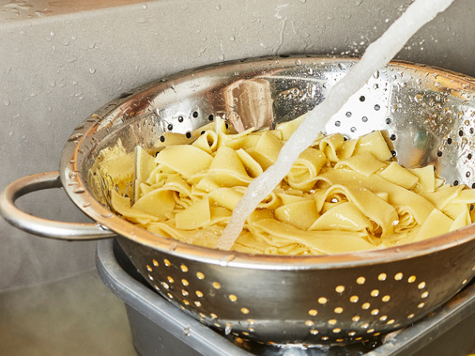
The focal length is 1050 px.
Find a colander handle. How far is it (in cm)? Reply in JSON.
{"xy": [41, 223], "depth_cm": 54.9}
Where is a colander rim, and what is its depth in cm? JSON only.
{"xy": [304, 261], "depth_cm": 51.5}
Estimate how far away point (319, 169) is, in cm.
71.5
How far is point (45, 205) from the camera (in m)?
0.720
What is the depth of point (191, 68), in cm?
71.6
